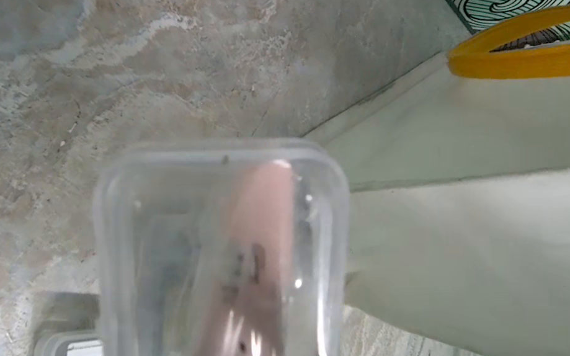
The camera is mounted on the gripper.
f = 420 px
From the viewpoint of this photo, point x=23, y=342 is 171 mm away.
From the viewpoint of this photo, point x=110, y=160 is 199 mm away.
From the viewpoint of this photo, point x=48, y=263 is 177 mm away.
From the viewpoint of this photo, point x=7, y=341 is 165 mm away.
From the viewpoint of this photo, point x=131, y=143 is 209 mm away.
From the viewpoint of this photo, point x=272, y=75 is 296 mm away.
